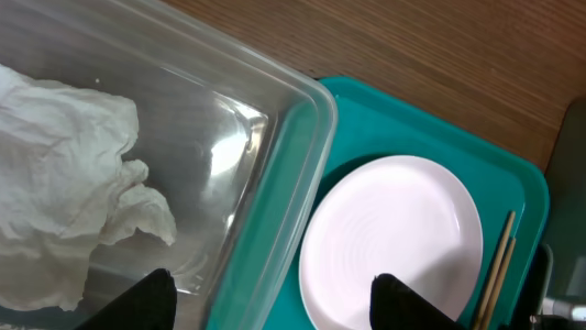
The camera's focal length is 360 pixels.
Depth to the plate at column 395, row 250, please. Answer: 13.5 inches
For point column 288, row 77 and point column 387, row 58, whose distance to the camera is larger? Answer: point column 387, row 58
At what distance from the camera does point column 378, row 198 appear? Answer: 12.9 inches
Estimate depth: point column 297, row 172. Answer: 8.7 inches
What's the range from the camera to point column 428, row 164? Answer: 12.8 inches
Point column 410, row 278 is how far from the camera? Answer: 13.8 inches
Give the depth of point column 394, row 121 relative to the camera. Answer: 13.2 inches
